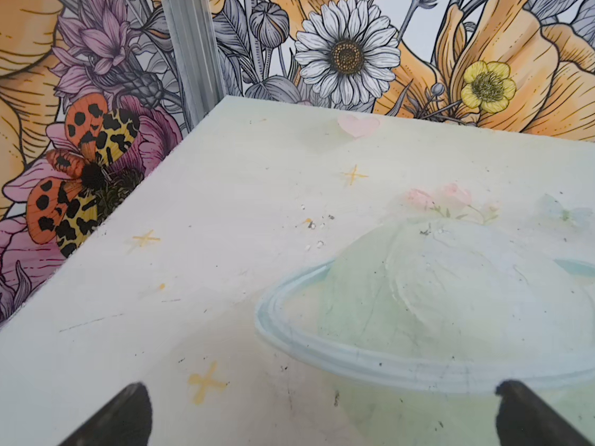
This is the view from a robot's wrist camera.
Along the line the hand is pointing, how far ahead of the fingertips does the faded printed bowl at (x=451, y=319) lie?
Answer:
about 4.8 in
Can you see if the faded printed bowl at (x=451, y=319) is left of the fingertips?
Answer:
no
